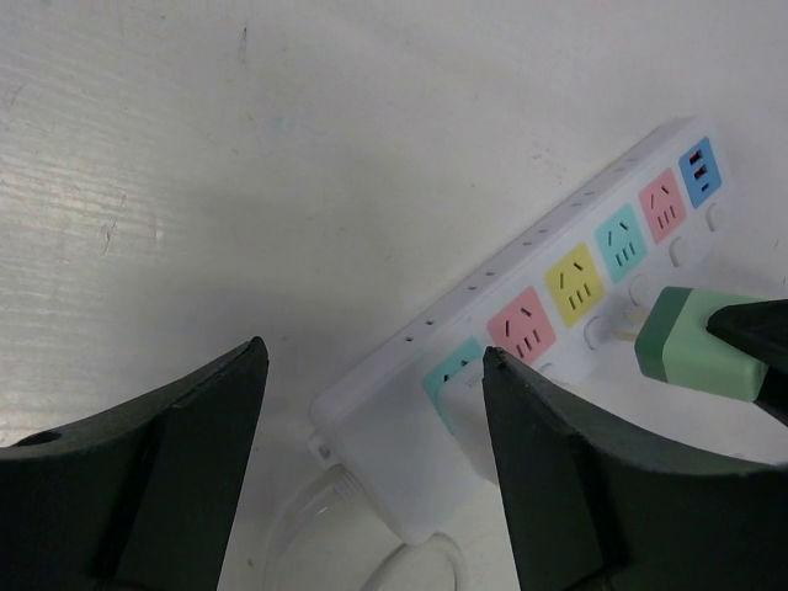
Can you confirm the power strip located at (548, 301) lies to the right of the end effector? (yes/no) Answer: yes
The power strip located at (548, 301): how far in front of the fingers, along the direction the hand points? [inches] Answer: 2.8
